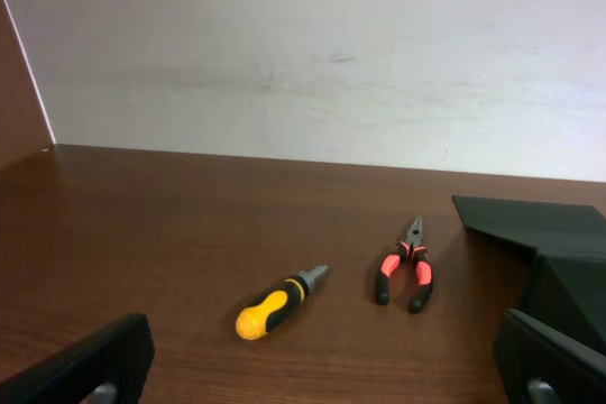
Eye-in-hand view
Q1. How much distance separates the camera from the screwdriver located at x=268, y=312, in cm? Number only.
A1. 28.8

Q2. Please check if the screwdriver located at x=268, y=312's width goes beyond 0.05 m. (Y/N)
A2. N.

